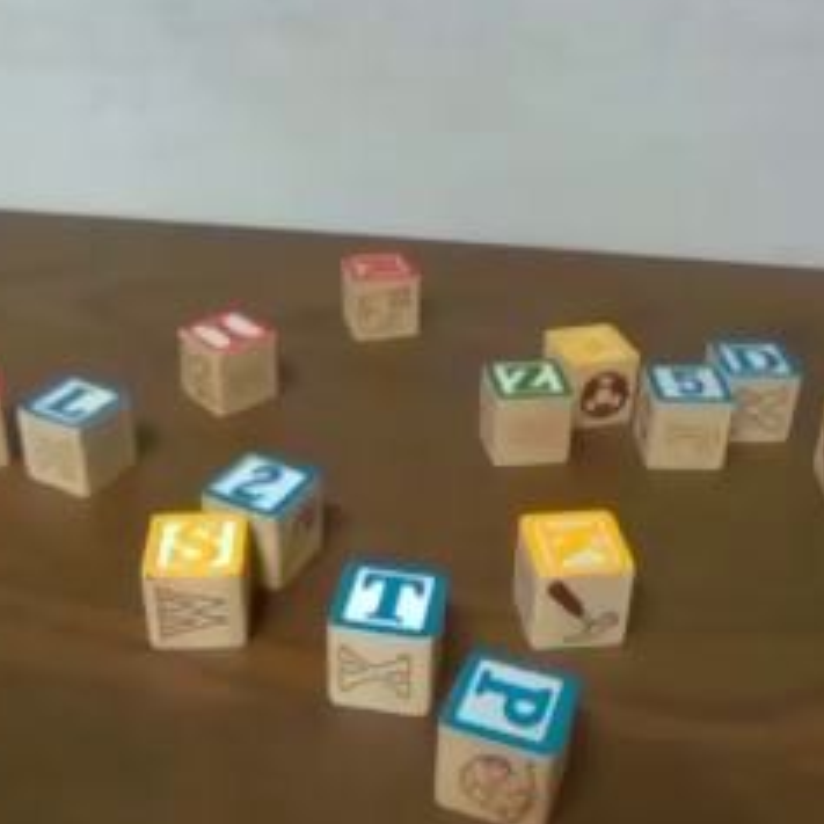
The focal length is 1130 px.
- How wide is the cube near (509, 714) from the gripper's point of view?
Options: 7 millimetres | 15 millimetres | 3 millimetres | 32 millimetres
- 32 millimetres
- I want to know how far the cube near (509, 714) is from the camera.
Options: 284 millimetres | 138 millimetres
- 284 millimetres
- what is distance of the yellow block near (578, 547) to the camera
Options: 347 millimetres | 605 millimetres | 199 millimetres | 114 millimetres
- 347 millimetres
